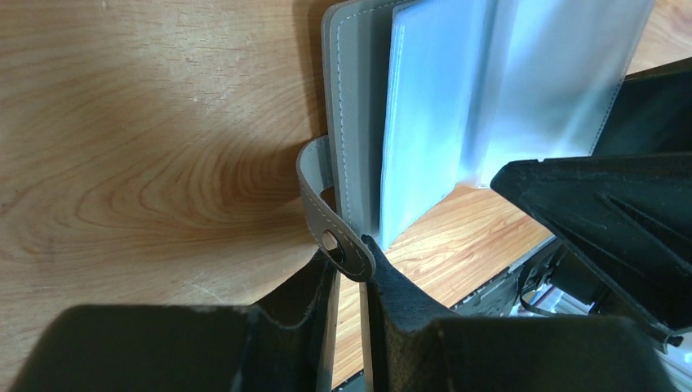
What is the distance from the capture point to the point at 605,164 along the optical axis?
0.379 ft

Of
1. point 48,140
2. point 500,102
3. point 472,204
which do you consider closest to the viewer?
point 48,140

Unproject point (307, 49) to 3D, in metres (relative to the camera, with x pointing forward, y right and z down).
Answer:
(0.104, -0.013, -0.044)

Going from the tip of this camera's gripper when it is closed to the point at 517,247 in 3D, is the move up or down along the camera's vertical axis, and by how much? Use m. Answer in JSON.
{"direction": "down", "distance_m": 0.031}

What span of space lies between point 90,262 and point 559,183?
0.15 meters

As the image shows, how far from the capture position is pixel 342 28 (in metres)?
0.10

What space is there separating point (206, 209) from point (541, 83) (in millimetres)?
139

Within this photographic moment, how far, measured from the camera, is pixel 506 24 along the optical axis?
0.14m

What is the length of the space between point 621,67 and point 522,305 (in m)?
0.38

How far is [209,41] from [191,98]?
15 mm

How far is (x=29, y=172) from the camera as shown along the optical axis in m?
0.07

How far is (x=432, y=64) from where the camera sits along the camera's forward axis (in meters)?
0.12

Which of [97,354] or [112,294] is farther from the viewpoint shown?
[112,294]

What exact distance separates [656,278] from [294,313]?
0.13 metres

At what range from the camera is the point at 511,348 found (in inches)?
1.22

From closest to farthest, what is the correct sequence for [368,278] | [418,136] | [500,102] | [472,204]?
[368,278], [418,136], [500,102], [472,204]

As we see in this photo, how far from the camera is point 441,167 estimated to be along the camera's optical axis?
0.16 metres

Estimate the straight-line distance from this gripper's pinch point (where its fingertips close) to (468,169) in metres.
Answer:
0.07

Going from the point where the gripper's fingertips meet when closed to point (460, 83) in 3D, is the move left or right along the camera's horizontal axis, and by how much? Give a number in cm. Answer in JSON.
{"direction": "right", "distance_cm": 4.4}

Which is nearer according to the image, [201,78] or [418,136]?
[201,78]

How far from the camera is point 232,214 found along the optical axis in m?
0.11

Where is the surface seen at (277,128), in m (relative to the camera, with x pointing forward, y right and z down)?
(0.110, -0.023, -0.022)

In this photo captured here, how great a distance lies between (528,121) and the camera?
156 millimetres

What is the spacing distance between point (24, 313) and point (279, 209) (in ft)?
0.24

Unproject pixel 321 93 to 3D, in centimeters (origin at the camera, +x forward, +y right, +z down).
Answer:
(11.4, -1.0, -3.4)

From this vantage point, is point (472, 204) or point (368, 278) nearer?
point (368, 278)

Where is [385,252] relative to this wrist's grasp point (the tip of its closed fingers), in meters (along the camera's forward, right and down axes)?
(0.041, 0.019, 0.011)
